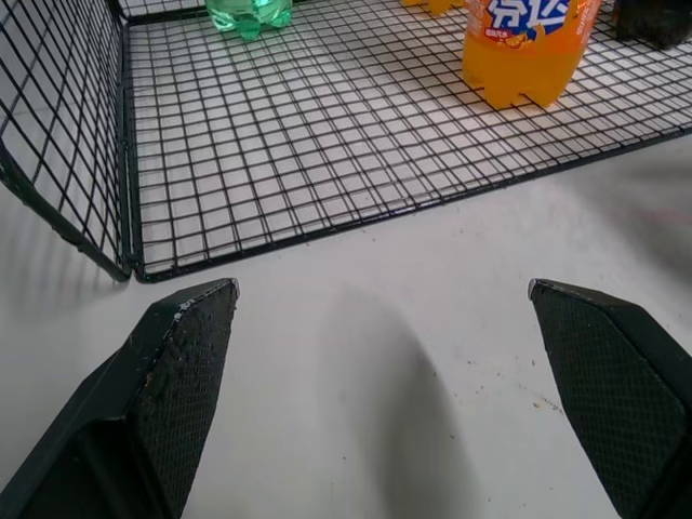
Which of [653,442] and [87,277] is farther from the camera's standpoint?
[87,277]

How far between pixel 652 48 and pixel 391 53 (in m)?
0.170

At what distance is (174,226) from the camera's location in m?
0.182

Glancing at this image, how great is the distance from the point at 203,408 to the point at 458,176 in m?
0.159

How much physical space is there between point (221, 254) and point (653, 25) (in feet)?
0.969

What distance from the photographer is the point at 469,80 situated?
0.786ft

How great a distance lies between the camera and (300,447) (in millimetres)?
121

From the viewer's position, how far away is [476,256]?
16.6 cm

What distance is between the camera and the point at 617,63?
0.266m

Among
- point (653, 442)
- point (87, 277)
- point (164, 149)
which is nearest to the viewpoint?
point (653, 442)

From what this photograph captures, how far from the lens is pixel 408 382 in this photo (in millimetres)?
133

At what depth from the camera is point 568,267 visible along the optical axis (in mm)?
162

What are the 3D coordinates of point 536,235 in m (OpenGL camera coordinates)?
(0.078, 0.011, -0.173)

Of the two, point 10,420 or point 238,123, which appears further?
point 238,123

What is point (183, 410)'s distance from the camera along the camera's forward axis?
0.231ft

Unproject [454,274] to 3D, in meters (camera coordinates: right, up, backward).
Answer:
(0.041, -0.005, -0.160)

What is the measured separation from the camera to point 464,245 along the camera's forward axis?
17.0 cm

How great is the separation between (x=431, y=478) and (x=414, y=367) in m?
0.033

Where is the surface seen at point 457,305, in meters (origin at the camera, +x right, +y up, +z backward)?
(0.039, -0.016, -0.151)

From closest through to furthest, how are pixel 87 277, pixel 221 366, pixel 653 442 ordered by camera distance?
pixel 653 442, pixel 221 366, pixel 87 277

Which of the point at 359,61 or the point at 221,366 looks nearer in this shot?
the point at 221,366

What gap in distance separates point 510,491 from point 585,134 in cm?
18.4

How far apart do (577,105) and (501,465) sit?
0.207 metres
